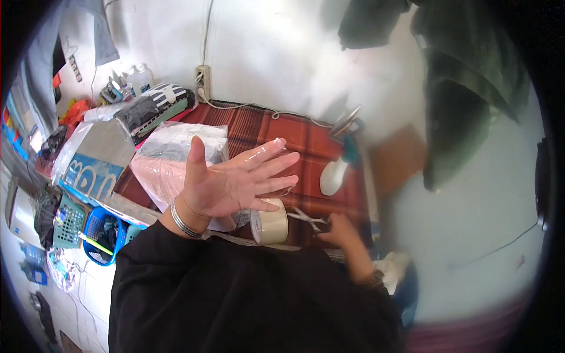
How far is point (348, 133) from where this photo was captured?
0.791m

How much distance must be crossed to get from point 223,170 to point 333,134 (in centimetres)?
69.1

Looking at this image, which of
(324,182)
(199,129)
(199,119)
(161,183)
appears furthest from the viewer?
(199,119)

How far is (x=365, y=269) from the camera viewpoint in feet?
1.127

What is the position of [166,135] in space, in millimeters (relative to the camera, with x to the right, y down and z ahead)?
(-231, -107, 338)

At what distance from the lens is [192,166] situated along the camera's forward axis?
18.4cm

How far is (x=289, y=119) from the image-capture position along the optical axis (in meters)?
0.823

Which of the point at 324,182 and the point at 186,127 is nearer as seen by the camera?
the point at 186,127

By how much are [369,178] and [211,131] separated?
67.5 centimetres

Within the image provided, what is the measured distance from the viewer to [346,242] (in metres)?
0.405

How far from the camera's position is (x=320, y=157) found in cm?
73.8

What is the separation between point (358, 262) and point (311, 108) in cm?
71.8

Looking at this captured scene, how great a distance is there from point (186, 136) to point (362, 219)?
0.628 meters

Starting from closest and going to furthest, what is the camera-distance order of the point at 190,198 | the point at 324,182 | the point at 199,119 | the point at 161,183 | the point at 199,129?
the point at 190,198 → the point at 161,183 → the point at 199,129 → the point at 324,182 → the point at 199,119

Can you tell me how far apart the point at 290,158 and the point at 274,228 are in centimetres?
13.4

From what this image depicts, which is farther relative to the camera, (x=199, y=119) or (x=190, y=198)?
(x=199, y=119)

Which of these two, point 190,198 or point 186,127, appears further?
point 186,127

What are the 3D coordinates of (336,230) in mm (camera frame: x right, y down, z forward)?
(169, 121, 446)

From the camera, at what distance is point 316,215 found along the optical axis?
595 mm

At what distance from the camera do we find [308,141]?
2.534 feet

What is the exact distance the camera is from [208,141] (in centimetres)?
32.5

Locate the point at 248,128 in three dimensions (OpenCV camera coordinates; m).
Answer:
(-0.103, -0.240, 0.758)

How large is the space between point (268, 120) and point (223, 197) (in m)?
0.632
